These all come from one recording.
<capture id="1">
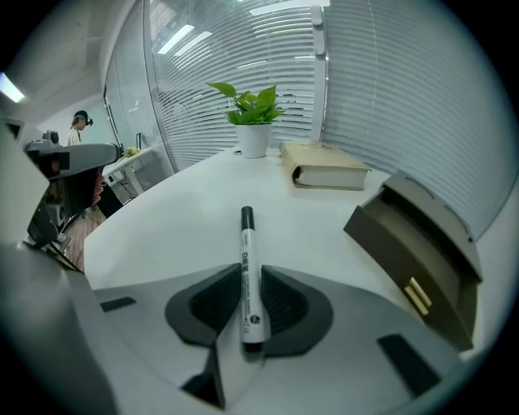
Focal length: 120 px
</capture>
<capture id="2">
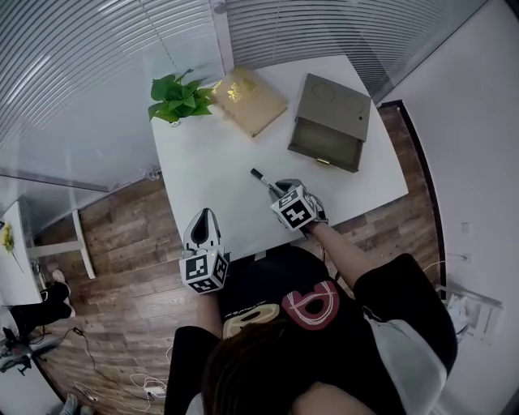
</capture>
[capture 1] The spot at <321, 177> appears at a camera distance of 8.3 inches.
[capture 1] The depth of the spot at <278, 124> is 16.0 inches.
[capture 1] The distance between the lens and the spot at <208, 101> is 18.1 inches.
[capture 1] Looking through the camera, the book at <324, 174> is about 8.1 inches away.
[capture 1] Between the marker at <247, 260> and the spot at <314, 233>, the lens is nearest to the marker at <247, 260>.
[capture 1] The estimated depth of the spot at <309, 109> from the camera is 12.8 inches.
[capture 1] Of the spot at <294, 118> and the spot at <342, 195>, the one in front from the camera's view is the spot at <342, 195>.
